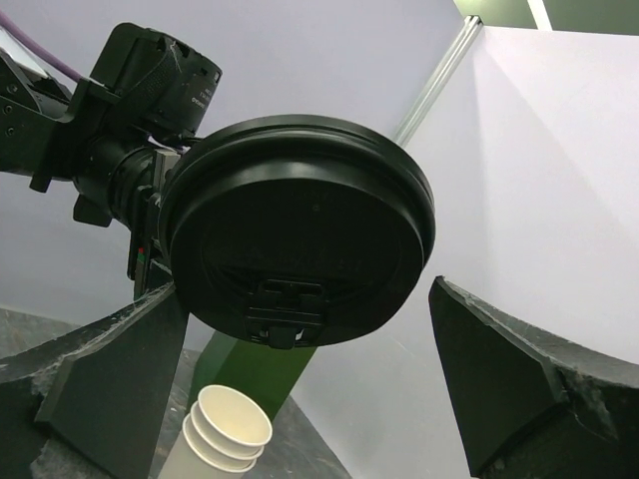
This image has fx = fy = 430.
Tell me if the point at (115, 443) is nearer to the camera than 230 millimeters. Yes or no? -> yes
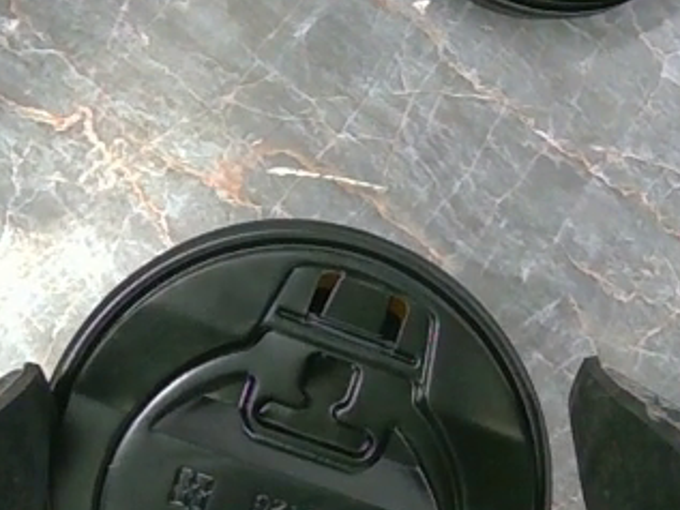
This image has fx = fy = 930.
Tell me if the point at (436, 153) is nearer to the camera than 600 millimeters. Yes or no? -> yes
